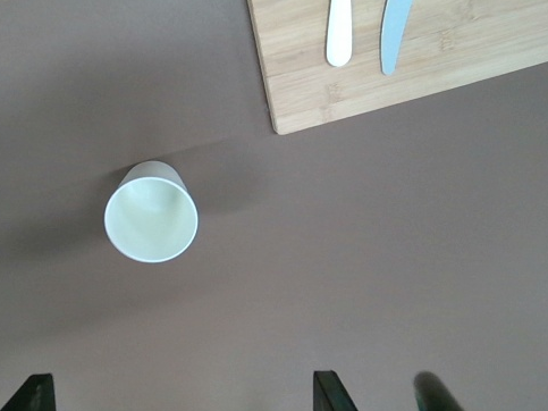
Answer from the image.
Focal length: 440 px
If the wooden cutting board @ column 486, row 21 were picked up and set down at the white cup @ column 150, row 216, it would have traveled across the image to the left.
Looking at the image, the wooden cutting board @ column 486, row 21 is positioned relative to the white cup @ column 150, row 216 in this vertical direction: up.
